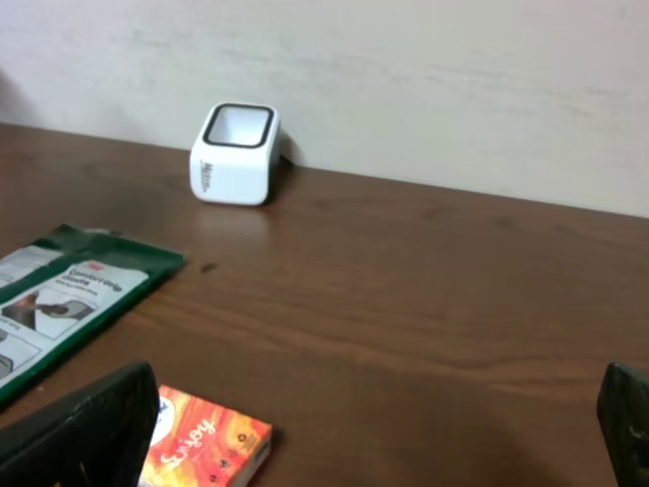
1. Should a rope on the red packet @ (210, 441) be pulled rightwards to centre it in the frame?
yes
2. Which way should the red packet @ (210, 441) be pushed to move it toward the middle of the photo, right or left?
right
